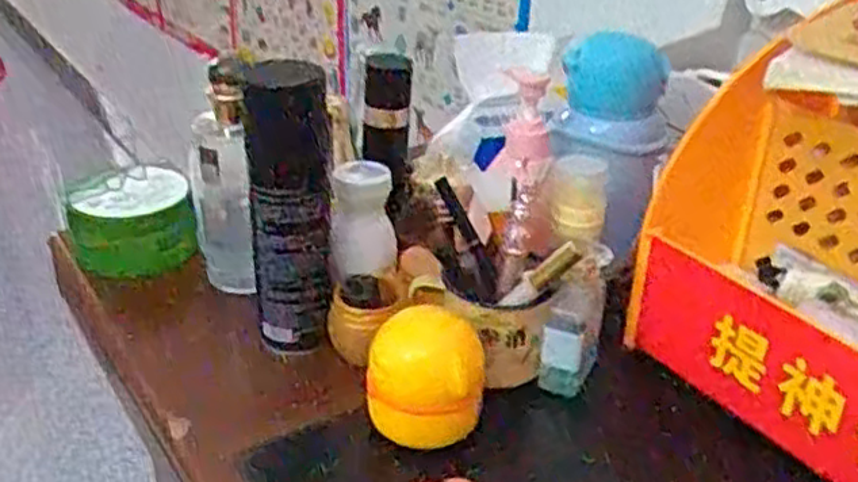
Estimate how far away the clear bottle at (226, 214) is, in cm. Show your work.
Edge pixels: (213, 111), (226, 293)
Physical size ≈ 13.3 cm
Size in pixels = √((226 - 213)² + (293 - 111)²) = 182 px
Focal length ≈ 910 px
Depth = focal length · physical size / size in pixels = 910 · 13.3 / 182 = 66.5 cm
